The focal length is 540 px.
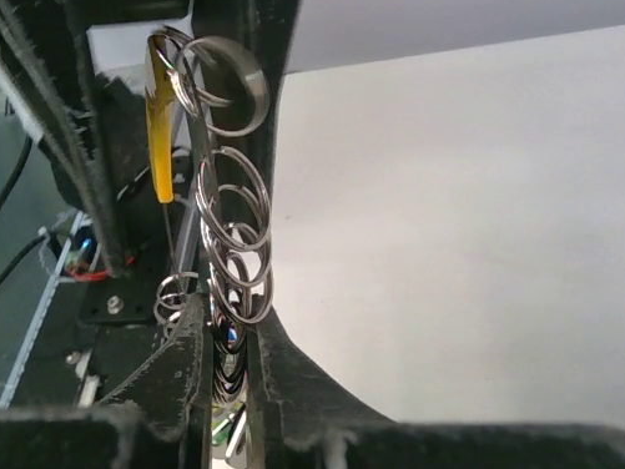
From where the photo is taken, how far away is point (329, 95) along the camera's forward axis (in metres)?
0.59

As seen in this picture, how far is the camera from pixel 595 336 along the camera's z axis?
14.70 inches

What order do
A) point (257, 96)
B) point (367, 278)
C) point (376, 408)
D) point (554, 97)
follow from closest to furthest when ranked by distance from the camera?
1. point (257, 96)
2. point (376, 408)
3. point (367, 278)
4. point (554, 97)

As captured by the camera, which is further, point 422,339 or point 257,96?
point 422,339

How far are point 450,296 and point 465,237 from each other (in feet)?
0.19

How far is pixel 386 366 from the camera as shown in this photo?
0.38m

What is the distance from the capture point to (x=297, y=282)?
17.02 inches

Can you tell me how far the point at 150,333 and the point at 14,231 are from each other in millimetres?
225

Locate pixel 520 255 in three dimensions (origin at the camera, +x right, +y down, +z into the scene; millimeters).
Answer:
(153, 16, 424)

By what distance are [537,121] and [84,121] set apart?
0.48 m

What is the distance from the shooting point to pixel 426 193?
0.48 meters

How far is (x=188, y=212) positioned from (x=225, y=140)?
1.231ft

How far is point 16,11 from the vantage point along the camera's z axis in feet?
0.33

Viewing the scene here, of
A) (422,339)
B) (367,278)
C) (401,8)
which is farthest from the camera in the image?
(401,8)

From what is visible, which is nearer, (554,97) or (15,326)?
(15,326)

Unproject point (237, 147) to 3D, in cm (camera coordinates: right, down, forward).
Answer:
(-1.9, -2.1, 13.1)

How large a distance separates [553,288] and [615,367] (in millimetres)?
65

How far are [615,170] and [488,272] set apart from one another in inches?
5.77

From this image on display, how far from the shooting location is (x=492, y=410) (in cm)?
34.8

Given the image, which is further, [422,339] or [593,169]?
[593,169]

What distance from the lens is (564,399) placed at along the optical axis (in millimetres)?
348

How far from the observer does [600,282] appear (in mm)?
400

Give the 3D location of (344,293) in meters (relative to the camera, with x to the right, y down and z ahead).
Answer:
(0.023, 0.046, 0.420)
